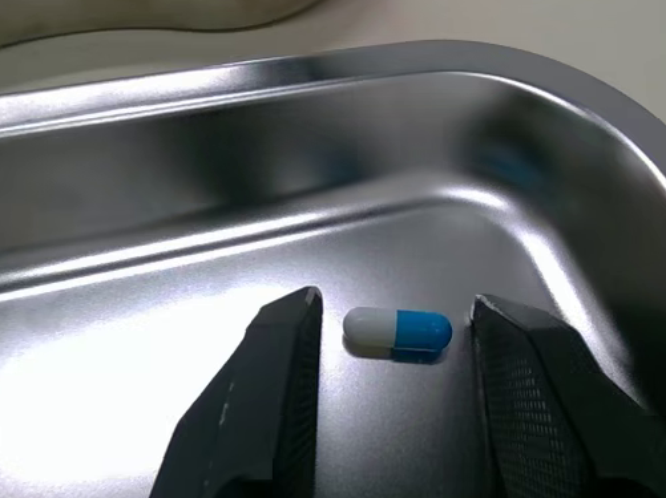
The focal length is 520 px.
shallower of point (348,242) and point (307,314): point (307,314)
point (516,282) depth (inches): 4.2
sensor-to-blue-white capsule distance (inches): 3.9
